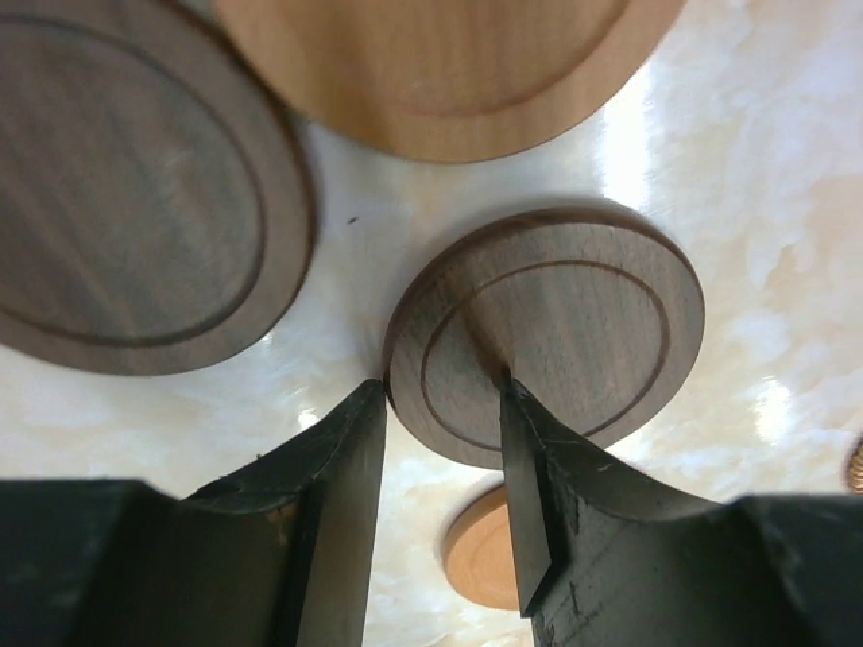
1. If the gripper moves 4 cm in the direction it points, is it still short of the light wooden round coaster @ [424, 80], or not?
no
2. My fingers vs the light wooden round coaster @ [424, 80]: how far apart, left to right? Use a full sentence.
With respect to the gripper tips, the lateral displacement of the light wooden round coaster @ [424, 80] is 0.4 cm to the left.
